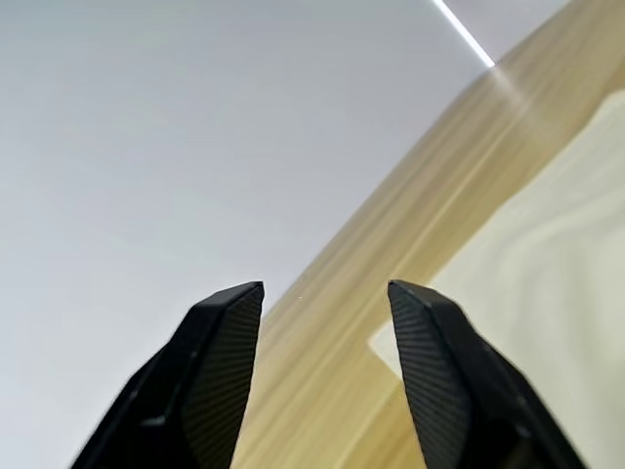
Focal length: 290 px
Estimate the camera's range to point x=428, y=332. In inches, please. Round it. 3 in
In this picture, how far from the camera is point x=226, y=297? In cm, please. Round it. 8 cm
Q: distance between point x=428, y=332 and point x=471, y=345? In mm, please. 9 mm
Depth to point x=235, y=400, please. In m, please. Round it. 0.07 m
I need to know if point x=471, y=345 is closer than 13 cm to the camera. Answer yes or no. Yes
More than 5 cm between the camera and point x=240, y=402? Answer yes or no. Yes
